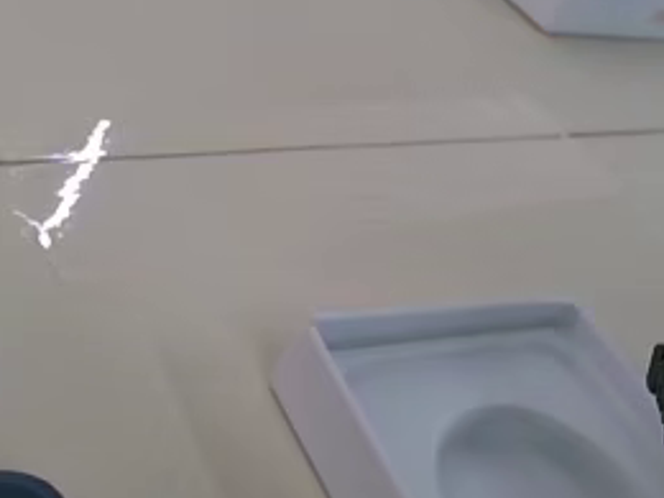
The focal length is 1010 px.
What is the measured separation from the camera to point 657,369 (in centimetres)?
10.6

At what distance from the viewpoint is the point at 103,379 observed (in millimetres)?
211

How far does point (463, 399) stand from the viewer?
25.3 centimetres

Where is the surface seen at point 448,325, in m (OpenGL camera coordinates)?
(0.029, -0.020, -0.260)

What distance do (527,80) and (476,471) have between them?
0.751ft

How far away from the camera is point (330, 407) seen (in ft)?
0.716

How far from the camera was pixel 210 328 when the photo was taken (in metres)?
0.237

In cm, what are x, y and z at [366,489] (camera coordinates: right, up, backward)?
(0.7, -5.0, -20.9)

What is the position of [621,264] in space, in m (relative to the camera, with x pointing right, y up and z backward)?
(0.095, -0.006, -0.344)

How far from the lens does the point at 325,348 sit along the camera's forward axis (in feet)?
0.731

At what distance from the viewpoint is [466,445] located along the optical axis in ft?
0.795

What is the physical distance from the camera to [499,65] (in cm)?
42.5

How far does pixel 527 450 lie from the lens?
251 millimetres
